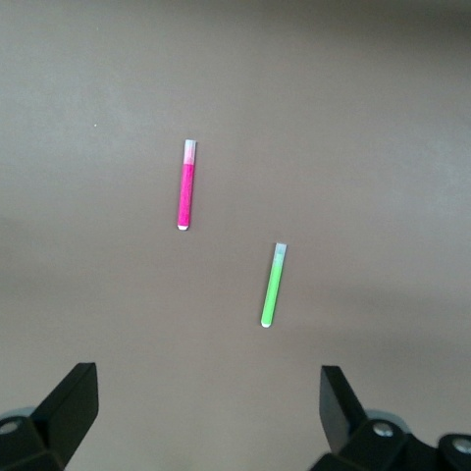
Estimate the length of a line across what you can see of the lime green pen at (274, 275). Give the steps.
True size: about 13.4 cm
Edge pixels: (265, 327), (281, 243)
Size in the image = sqrt((281 - 265)^2 + (327 - 243)^2) = 86 px
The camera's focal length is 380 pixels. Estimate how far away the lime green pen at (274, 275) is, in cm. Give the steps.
Distance from the camera = focal length * true size / size in the image = 380 * 13.4 / 86 = 59.2 cm
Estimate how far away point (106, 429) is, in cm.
62.6
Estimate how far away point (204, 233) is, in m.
0.582
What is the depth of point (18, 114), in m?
0.565
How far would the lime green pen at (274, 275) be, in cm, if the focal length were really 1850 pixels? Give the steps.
Distance from the camera = focal length * true size / size in the image = 1850 * 13.4 / 86 = 288.3 cm
